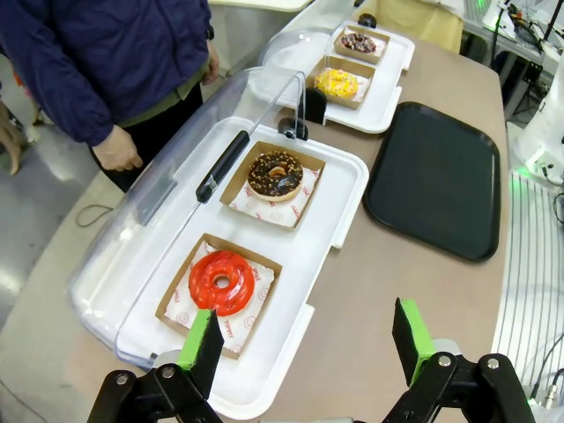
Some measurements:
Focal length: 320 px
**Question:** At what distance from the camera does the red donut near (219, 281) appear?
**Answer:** approx. 43.3 centimetres

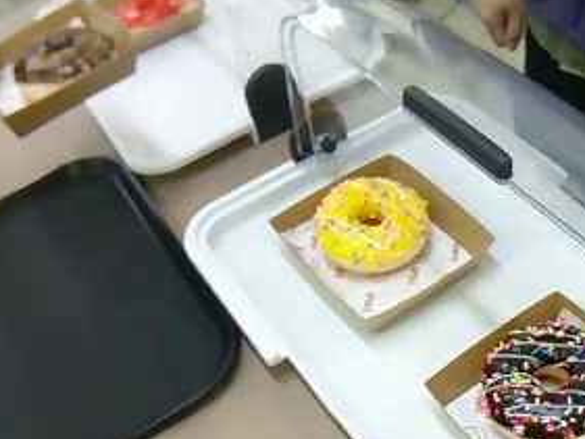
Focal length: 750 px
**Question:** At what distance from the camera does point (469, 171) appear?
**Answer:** approx. 66.7 centimetres

